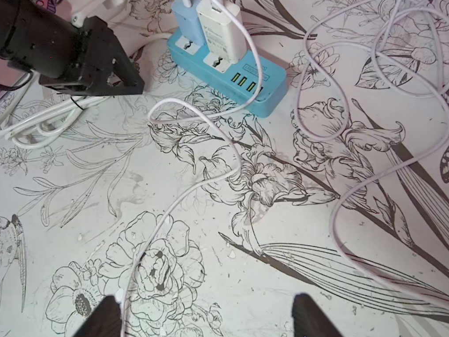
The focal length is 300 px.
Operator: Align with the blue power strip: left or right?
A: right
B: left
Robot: A: right
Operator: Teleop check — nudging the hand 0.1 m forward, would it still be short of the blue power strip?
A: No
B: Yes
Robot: B: Yes
